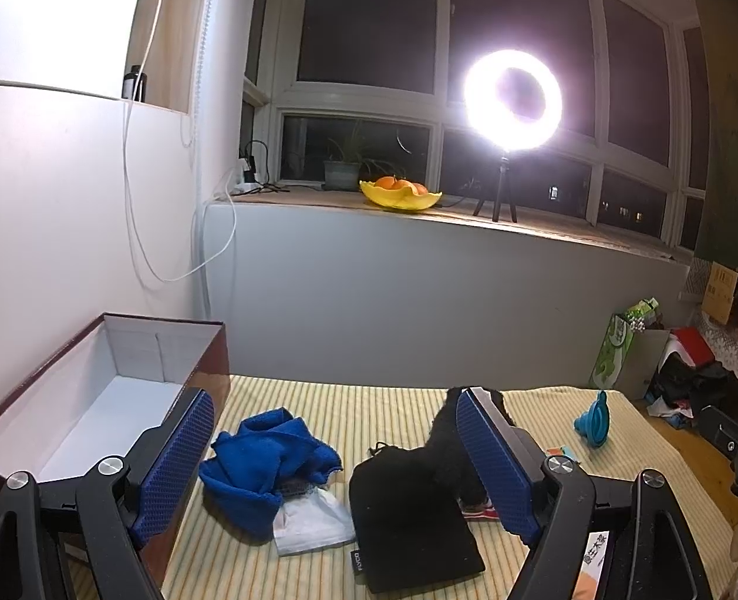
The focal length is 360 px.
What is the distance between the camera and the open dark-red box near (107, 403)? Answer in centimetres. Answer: I'd say 37.4 centimetres.
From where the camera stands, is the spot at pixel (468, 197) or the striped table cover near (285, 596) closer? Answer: The striped table cover near (285, 596), I think.
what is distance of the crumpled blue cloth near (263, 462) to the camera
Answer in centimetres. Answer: 28.2 centimetres, roughly.
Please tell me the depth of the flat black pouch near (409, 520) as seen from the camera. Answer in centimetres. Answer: Roughly 27.5 centimetres.
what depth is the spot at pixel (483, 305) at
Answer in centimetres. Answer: 87.0 centimetres, roughly.
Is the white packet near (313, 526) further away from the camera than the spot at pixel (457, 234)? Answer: no
